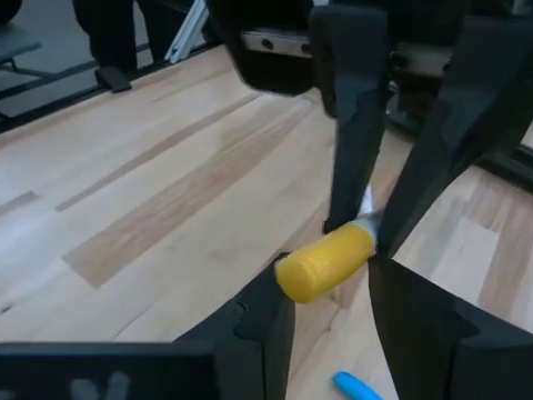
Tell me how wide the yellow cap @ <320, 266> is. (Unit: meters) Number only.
0.012
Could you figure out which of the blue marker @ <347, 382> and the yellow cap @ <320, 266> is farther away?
blue marker
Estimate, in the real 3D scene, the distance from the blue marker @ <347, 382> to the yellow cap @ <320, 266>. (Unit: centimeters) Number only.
20.5
